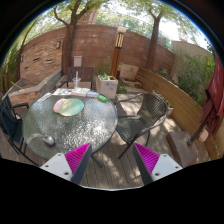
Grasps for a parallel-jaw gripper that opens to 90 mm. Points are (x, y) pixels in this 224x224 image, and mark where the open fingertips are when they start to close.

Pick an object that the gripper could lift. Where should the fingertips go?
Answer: [[46, 147], [50, 135]]

